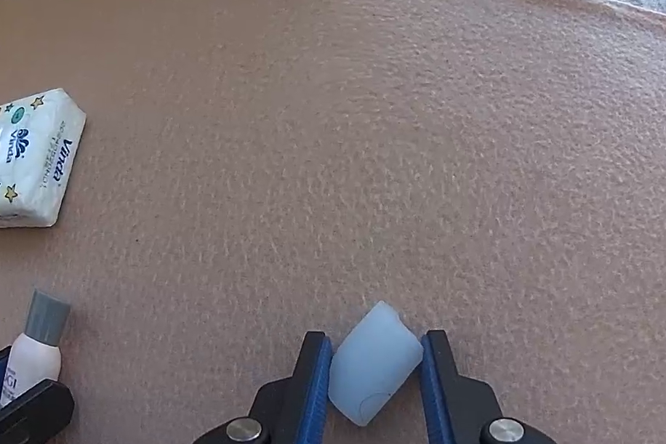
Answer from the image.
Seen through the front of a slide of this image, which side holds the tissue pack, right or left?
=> left
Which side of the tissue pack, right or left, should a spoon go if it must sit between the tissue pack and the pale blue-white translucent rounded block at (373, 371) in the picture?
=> right
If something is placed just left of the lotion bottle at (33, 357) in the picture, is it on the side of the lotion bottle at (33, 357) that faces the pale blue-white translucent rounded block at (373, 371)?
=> no
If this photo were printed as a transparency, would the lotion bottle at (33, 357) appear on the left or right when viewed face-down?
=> right
